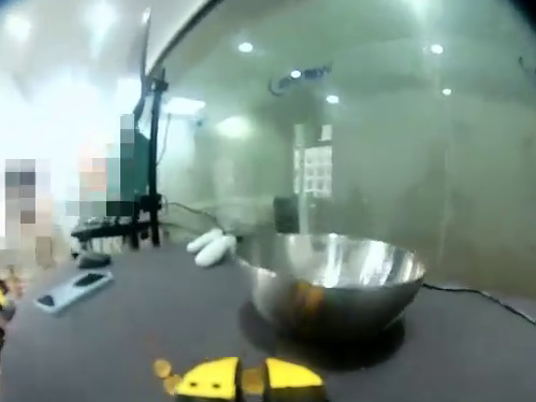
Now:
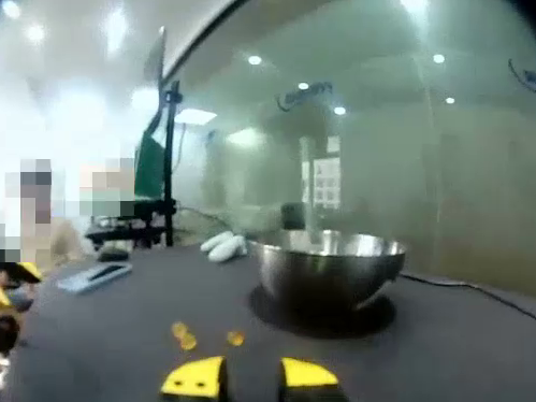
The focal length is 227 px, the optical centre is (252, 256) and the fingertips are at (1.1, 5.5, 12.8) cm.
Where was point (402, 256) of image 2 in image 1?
[420, 281]
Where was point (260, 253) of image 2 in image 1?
[252, 276]
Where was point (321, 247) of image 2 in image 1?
[323, 258]
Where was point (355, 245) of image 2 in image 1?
[362, 254]
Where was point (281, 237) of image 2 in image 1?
[276, 246]
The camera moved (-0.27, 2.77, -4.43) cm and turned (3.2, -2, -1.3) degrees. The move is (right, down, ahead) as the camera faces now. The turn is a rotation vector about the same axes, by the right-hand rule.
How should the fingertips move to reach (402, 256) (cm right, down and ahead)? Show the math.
In image 1: (420, 281)
Lens distortion: too large to triangulate
Depth by eye ≈ 19.0 cm
Right of the camera ≈ 14.8 cm
Down from the camera ≈ 0.0 cm
From the fingertips = (right, down, depth) - fingertips = (14.8, 0.0, 19.0) - (1.1, 5.5, 12.8) = (13.7, -5.5, 6.2) cm
Is that point where the fingertips would close? no
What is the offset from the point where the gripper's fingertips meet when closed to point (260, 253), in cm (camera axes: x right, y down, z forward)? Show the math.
In image 1: (252, 276)
Lens distortion: small
With the camera's turn undone = (252, 276) rotated by (-3.2, 2, 1.3) degrees = (259, 289)
Disparity in y = 289 - 253 = 36 px
Pixels from centre = 289 - 256 = 33 px
Depth = (focal length · move down - pixels from centre · move ahead) / disparity = (227 · 2.77 - 33 · (-4.43)) / 36 = (628.79 - (-146.19)) / 36 = 774.98 / 36 = 21.5 cm
Right of the camera = (x - centre x) · depth / focal length = (260 - 252) · 21.5 / 227 = 0.8 cm
Down from the camera = (y - centre y) · depth / focal length = (253 - 256) · 21.5 / 227 = -0.3 cm
From the fingertips = (right, down, depth) - fingertips = (0.8, -0.3, 21.5) - (1.1, 5.5, 12.8) = (-0.3, -5.8, 8.7) cm
Is that point where the fingertips would close? no
